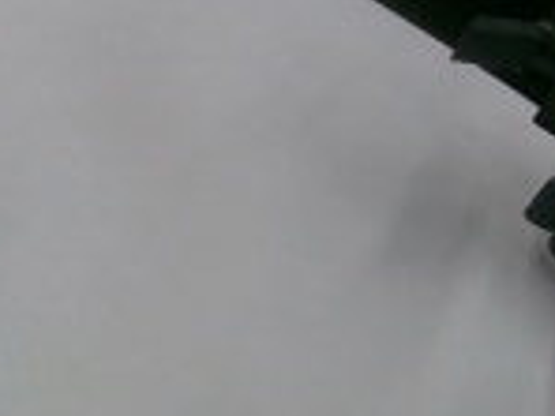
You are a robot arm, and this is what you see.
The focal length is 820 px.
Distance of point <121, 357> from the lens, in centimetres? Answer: 32.1 centimetres
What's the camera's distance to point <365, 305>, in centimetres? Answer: 39.5 centimetres
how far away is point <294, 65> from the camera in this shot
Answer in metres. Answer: 0.498 metres
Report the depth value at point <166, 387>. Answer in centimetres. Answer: 32.1 centimetres
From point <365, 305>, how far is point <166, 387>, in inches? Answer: 4.5 inches
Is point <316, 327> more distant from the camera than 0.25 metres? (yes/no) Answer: Yes
